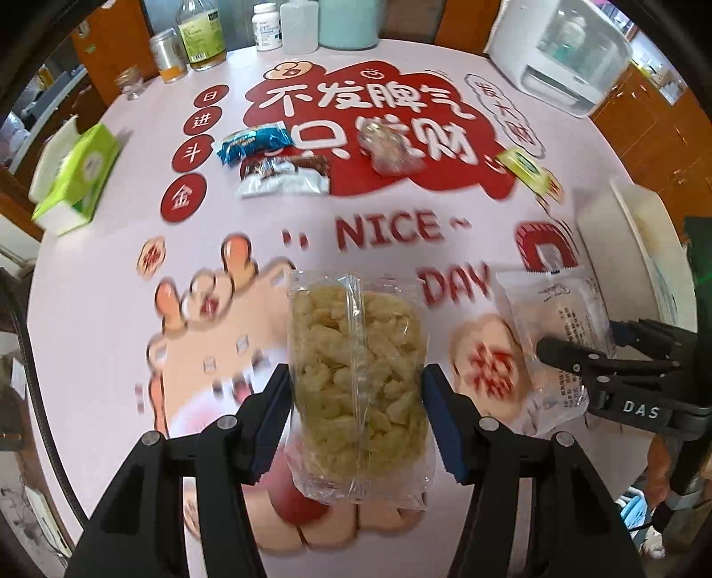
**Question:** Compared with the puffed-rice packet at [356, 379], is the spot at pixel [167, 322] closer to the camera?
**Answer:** no

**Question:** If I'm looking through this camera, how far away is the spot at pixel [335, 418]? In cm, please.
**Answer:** about 8.7 cm

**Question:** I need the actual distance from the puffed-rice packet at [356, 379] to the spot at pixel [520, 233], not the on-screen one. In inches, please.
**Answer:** about 9.4 in

